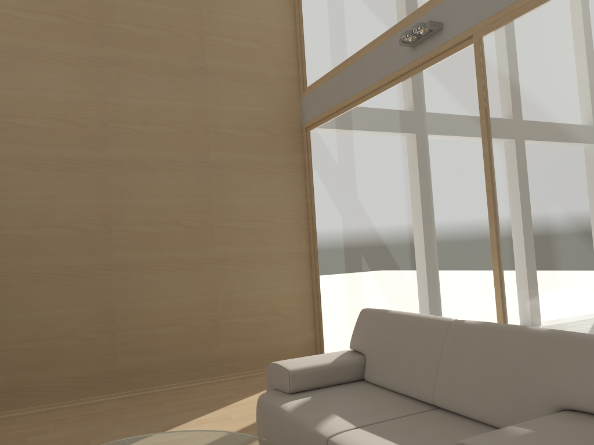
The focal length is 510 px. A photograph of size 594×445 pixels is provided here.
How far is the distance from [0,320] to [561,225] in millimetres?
4410

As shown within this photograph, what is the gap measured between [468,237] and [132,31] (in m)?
3.80

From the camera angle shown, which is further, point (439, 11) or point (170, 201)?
point (170, 201)

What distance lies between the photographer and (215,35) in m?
5.51

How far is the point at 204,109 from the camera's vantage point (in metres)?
5.38

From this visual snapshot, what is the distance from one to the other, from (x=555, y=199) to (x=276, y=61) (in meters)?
3.71

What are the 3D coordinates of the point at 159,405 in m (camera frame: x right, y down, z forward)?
(-1.19, 1.58, 4.45)

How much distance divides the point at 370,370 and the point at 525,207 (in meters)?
1.38

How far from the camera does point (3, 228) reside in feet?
14.8

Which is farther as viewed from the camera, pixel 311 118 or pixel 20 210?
pixel 311 118

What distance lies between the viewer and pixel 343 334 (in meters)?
5.24

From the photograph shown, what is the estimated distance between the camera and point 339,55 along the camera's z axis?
16.9ft

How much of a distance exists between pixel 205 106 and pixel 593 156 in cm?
376

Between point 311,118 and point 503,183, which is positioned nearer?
point 503,183

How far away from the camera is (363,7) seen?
15.5 ft

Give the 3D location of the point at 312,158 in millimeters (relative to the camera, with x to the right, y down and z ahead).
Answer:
(177, -713, 5723)

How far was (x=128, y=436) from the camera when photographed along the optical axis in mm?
3702

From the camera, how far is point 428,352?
2.67m

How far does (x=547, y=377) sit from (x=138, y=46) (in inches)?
184

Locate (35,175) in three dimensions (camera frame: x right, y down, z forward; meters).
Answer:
(-2.36, -0.42, 4.64)

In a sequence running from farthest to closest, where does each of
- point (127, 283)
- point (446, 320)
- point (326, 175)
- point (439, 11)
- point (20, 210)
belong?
point (326, 175)
point (127, 283)
point (20, 210)
point (439, 11)
point (446, 320)

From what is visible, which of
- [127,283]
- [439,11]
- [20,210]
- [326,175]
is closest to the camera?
[439,11]

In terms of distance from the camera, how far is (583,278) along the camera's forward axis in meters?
2.83
